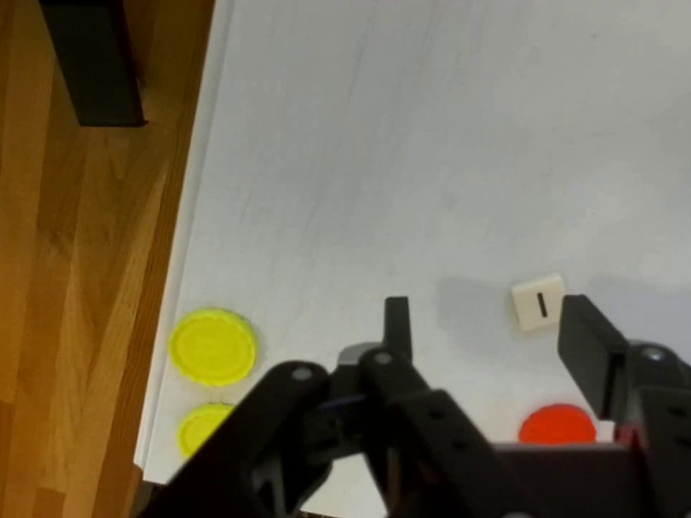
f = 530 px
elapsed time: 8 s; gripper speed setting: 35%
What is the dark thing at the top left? It is a black, rectangular post or leg-like object.
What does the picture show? A black robot gripper is over a white surface with yellow discs, a red disc and a small white tile on it.
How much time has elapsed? 8 seconds
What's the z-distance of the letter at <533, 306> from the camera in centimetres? 19.7 cm
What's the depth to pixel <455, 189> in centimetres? 17.7 cm
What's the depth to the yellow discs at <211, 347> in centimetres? 20.1 cm
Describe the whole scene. A white board or tabletop fills most of the view, with wood visible along the left side. Two yellow round discs are at the lower left, and a small off-white tile and a red disc are toward the lower right. Black gripper fingers reach in from the bottom.
